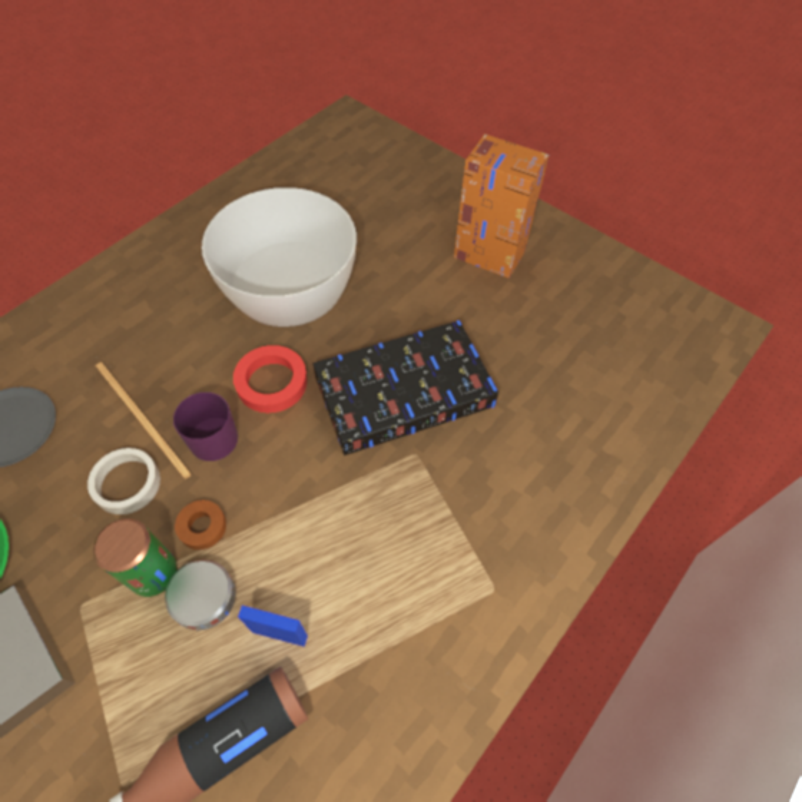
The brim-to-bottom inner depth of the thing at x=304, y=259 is 10.2 centimeters.
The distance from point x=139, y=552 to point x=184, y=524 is 12.6 centimeters.
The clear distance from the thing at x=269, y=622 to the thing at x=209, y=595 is 3.6 centimeters.
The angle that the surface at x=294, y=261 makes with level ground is 0°.
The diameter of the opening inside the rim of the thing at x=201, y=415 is 7.7 centimeters.
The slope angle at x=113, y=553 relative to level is 0°.
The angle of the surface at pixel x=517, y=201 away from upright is 0°.
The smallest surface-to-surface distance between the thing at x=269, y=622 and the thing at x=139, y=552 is 12.7 centimeters.
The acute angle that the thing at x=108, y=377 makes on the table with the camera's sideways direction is 48°.
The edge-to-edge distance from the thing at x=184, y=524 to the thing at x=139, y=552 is 2.0 centimeters.
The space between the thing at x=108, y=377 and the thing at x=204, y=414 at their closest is 2.0 centimeters.
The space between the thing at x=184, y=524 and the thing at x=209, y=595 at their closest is 2.4 centimeters.
